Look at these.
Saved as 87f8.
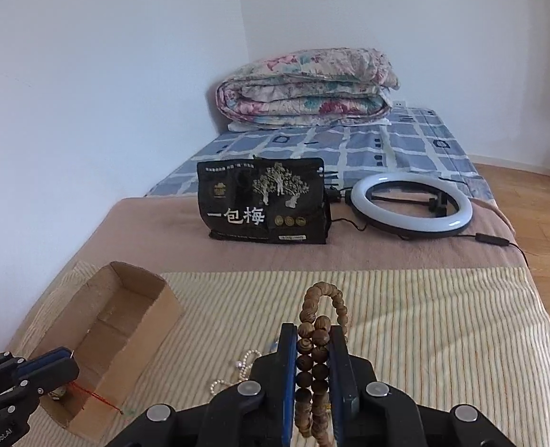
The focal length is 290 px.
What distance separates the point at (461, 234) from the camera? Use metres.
0.453 metres.
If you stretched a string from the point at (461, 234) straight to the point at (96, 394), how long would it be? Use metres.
0.615 metres.
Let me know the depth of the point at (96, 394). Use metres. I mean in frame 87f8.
0.254 metres.
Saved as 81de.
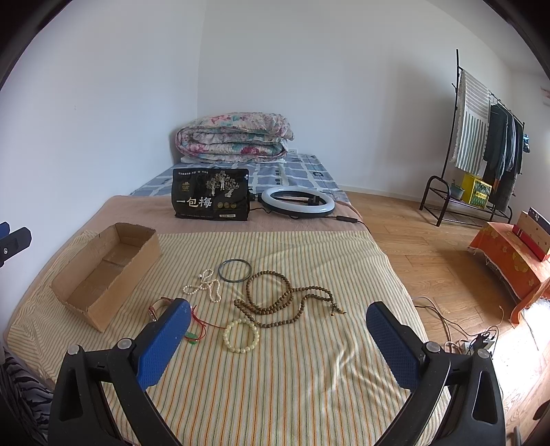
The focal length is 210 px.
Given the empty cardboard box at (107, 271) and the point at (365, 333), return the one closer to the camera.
The point at (365, 333).
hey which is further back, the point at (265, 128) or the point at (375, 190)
The point at (375, 190).
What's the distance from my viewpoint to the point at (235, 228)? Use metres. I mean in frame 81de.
0.579 metres.
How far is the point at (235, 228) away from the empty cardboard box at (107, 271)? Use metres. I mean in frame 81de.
0.364 metres.
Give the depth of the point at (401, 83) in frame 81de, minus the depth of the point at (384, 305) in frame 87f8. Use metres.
0.907 metres.
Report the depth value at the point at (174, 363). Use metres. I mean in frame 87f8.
0.342 metres.
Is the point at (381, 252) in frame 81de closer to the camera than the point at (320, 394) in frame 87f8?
No.
